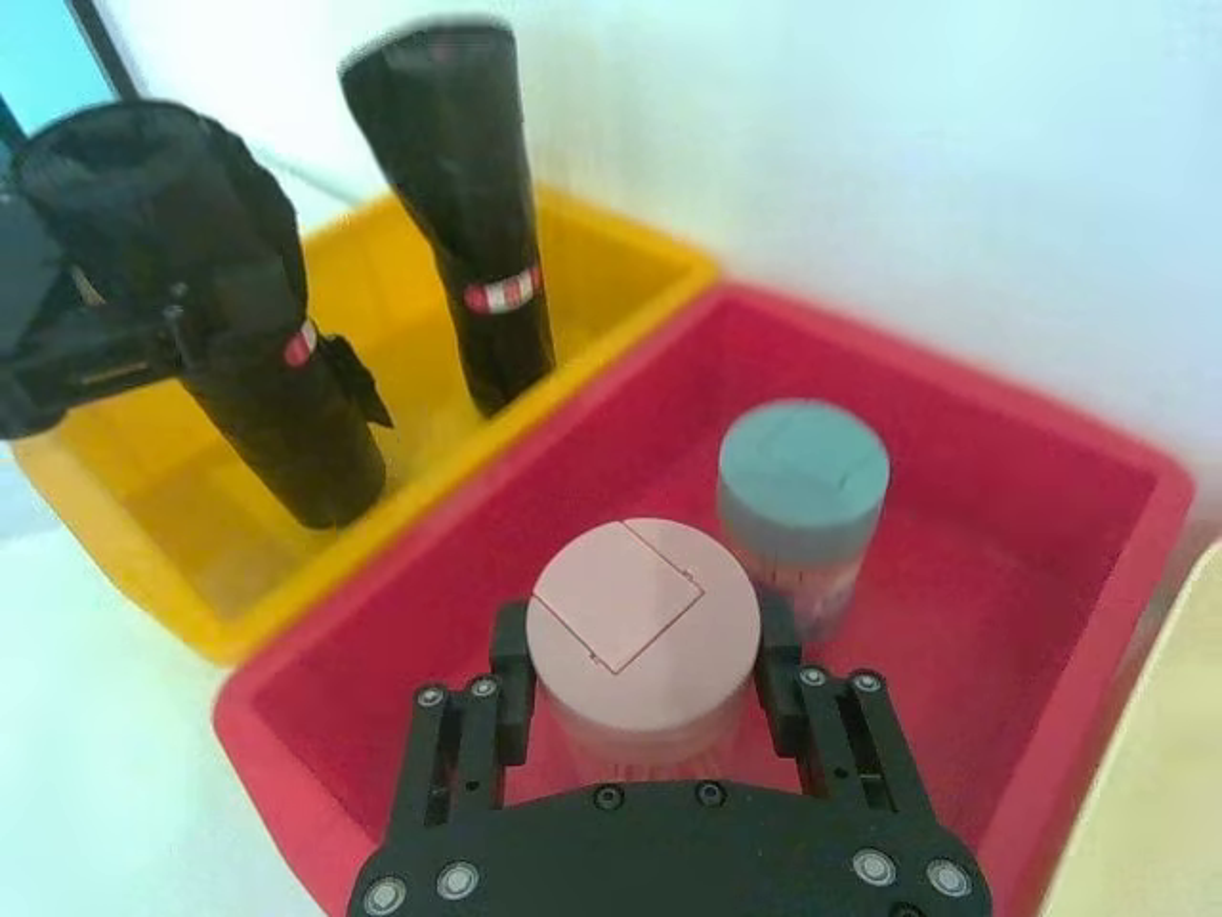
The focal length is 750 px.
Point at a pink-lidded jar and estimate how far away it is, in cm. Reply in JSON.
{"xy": [642, 616], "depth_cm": 15.2}
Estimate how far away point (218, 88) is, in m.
0.556
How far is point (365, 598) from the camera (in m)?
0.214
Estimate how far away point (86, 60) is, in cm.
67.1
